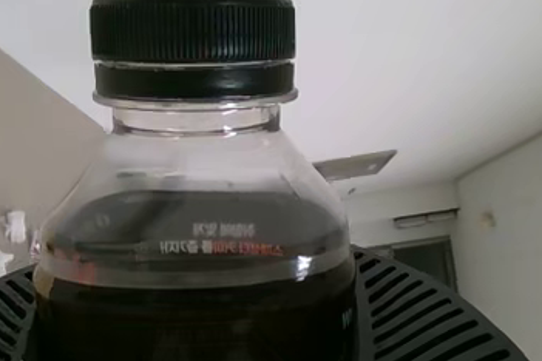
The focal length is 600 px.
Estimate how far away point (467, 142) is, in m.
2.034
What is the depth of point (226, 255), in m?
0.096
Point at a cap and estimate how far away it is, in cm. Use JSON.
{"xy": [164, 47], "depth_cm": 9.8}
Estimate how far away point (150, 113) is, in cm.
10.4
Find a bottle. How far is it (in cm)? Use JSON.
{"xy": [195, 272], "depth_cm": 9.5}
